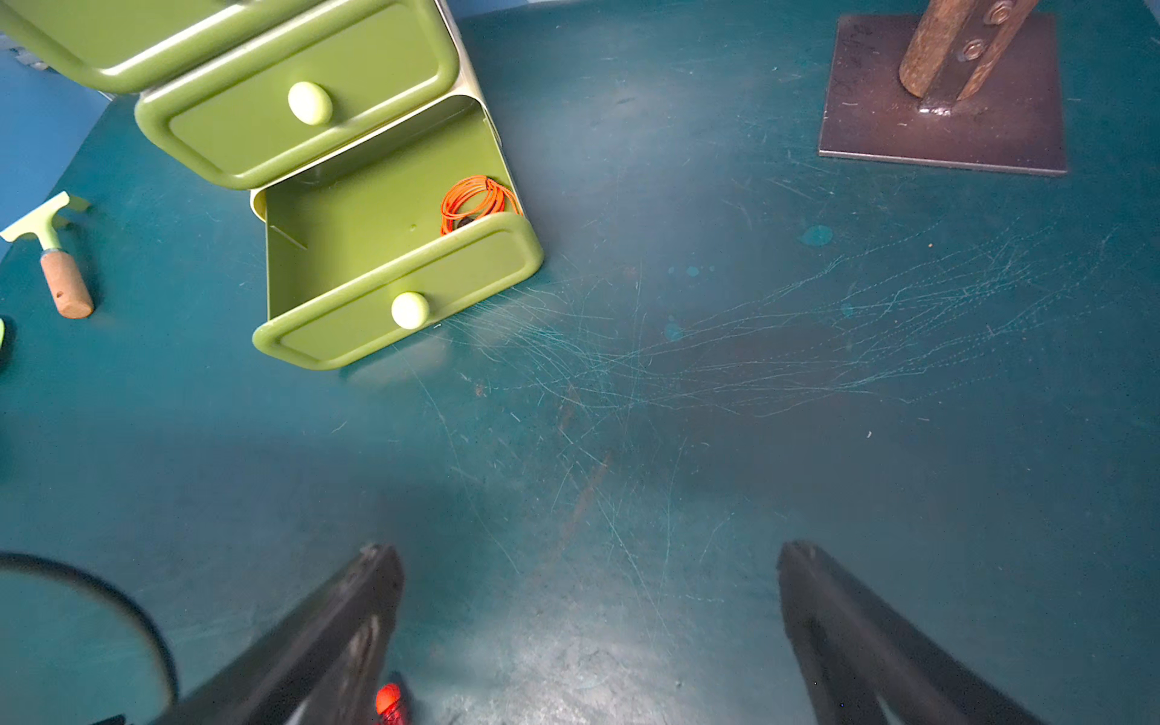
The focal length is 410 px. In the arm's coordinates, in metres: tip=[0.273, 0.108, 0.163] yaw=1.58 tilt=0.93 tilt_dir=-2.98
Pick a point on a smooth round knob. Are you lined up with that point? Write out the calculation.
Smooth round knob: pixel (408, 308)
Where the gripper would land, going straight down: (636, 566)
Error right in the image ≈ -0.144 m
Error up in the image ≈ 0.148 m
Image right, in the arm's axes = (cos(yaw), sin(yaw)) = (cos(1.58), sin(1.58)) = (-0.009, 1.000)
Image up, in the arm's axes = (-sin(yaw), cos(yaw)) = (-1.000, -0.009)
Move = error right × image right + error up × image up = -0.144 × (-0.009, 1.000) + 0.148 × (-1.000, -0.009) = (-0.147, -0.145) m
Target = tip + move = (0.273, 0.108) + (-0.147, -0.145) = (0.126, -0.037) m
Length of the move = √((-0.147)² + (-0.145)²) = 0.206 m
Lined up (within 0.02 m)? 0.206 ≥ 0.02, so no
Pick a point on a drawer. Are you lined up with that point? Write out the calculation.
Drawer: pixel (376, 51)
Where the gripper would land, going straight down: (636, 566)
Error right in the image ≈ -0.139 m
Error up in the image ≈ 0.276 m
Image right, in the arm's axes = (cos(yaw), sin(yaw)) = (cos(1.58), sin(1.58)) = (-0.009, 1.000)
Image up, in the arm's axes = (-sin(yaw), cos(yaw)) = (-1.000, -0.009)
Move = error right × image right + error up × image up = -0.139 × (-0.009, 1.000) + 0.276 × (-1.000, -0.009) = (-0.275, -0.141) m
Target = tip + move = (0.273, 0.108) + (-0.275, -0.141) = (-0.002, -0.033) m
Length of the move = √((-0.275)² + (-0.141)²) = 0.309 m
Lined up (within 0.02 m)? 0.309 ≥ 0.02, so no
